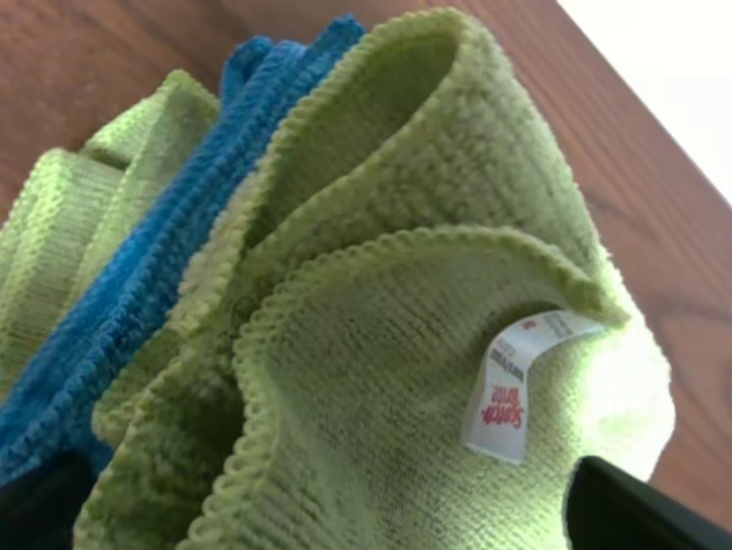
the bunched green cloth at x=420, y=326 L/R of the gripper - right
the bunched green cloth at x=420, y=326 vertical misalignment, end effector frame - up 2.5 centimetres
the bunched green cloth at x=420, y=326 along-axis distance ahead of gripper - 1.2 centimetres
